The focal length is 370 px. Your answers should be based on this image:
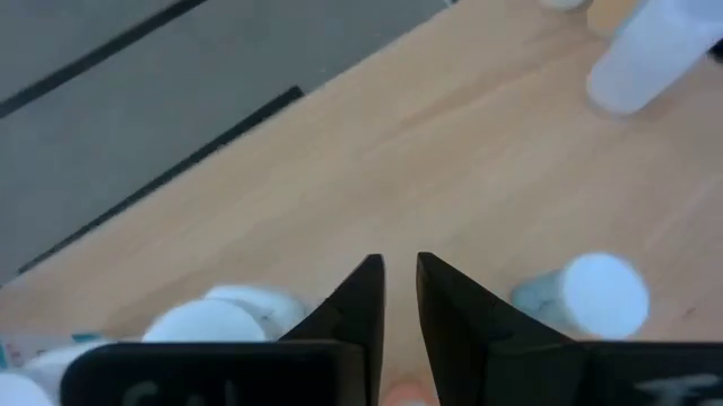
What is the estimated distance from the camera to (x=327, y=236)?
0.184 meters

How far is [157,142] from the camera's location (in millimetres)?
1235

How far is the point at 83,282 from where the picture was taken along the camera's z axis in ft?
0.603

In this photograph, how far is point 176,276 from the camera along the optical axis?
182 mm

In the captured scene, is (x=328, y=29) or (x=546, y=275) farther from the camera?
(x=328, y=29)

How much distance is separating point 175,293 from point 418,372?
123mm

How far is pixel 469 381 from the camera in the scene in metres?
0.066

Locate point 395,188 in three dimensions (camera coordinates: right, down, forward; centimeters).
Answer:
(1.6, -0.9, 18.8)

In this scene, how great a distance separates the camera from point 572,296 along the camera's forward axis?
0.113m

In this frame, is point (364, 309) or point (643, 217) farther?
point (643, 217)

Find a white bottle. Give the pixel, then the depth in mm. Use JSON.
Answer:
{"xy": [593, 294], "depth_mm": 112}

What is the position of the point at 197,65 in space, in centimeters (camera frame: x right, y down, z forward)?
(-61.1, -51.4, 132.2)

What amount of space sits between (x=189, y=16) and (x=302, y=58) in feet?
1.691

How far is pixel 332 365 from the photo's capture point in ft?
0.116

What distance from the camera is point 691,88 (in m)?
0.193

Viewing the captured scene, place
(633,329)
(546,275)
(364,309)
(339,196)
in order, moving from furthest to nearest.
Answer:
1. (339,196)
2. (546,275)
3. (633,329)
4. (364,309)

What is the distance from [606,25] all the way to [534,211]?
12.1 cm

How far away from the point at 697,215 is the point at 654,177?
0.026 meters
